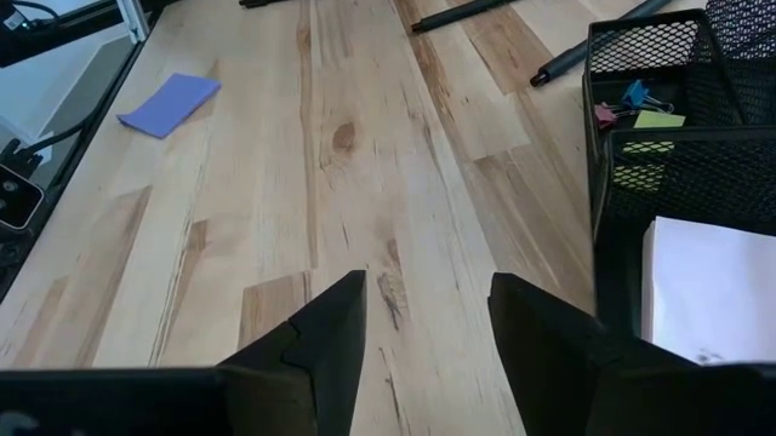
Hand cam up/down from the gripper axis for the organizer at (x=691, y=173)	Up.
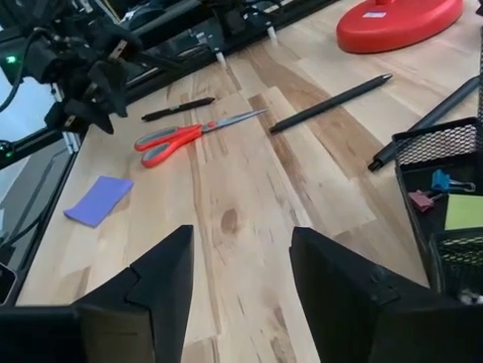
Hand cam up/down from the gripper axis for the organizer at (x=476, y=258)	Down.
